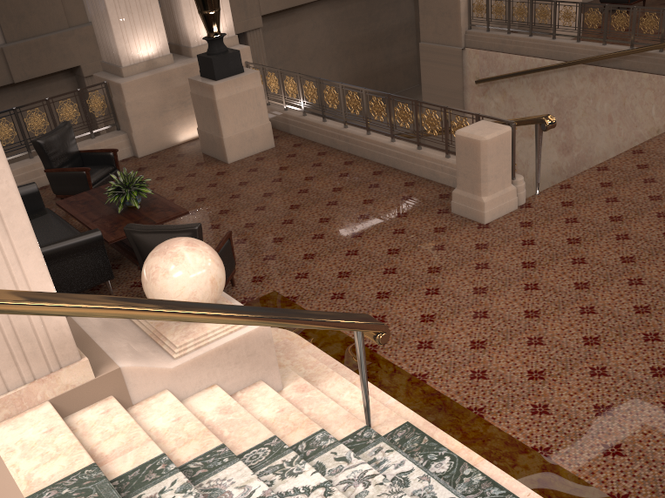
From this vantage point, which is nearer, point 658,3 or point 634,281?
point 634,281

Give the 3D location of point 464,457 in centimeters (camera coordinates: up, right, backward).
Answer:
(-125, 80, -450)

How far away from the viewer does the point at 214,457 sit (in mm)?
3724

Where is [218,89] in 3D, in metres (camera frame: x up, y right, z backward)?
(1.88, -1.36, -9.44)

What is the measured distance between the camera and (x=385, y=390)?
5203mm

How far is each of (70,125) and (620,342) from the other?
22.0 feet

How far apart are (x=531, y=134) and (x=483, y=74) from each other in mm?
1318

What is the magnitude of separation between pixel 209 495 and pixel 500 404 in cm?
221

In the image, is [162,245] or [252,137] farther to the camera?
[252,137]

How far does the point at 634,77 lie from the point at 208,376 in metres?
8.63

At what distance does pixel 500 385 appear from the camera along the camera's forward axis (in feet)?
16.7

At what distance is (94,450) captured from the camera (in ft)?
12.1

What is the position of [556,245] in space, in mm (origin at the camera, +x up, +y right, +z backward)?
(25, 1941, -6774)

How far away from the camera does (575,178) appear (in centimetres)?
800

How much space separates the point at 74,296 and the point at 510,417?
112 inches

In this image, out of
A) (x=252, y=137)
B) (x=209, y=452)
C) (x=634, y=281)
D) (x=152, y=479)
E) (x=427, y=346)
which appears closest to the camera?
(x=152, y=479)

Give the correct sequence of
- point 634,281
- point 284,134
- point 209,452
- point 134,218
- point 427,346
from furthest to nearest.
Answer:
1. point 284,134
2. point 134,218
3. point 634,281
4. point 427,346
5. point 209,452

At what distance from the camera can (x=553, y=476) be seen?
428 cm

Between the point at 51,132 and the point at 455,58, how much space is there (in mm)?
7166

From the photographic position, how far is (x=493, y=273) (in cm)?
646

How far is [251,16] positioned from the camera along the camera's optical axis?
18.3 m

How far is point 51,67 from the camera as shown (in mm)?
15977

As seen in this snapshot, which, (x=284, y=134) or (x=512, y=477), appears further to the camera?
(x=284, y=134)
